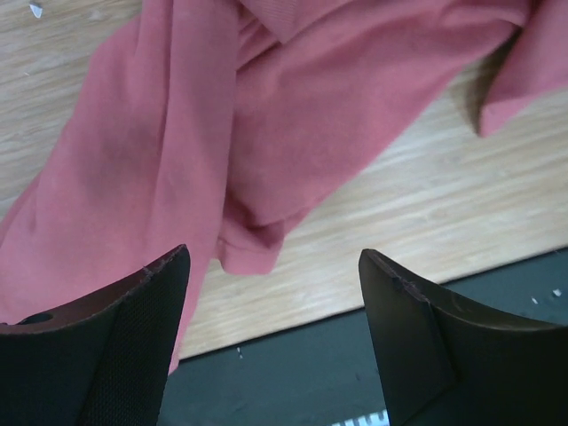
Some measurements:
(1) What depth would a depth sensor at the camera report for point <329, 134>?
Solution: ~7.3 inches.
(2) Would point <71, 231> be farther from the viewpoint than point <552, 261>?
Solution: No.
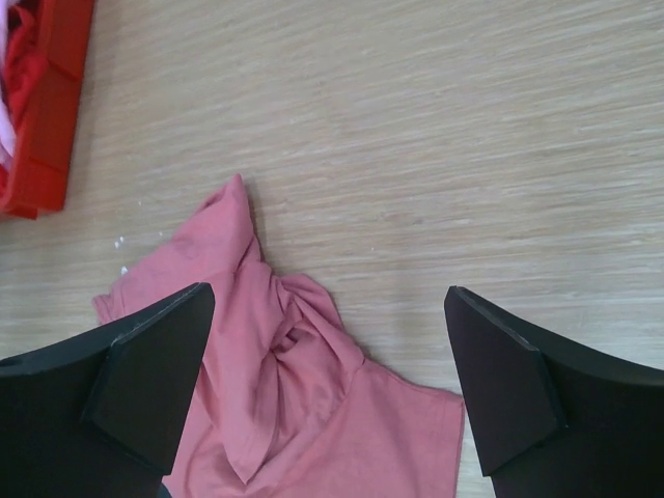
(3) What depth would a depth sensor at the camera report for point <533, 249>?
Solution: ~12.9 inches.
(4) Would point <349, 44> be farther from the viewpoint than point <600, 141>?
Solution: Yes.
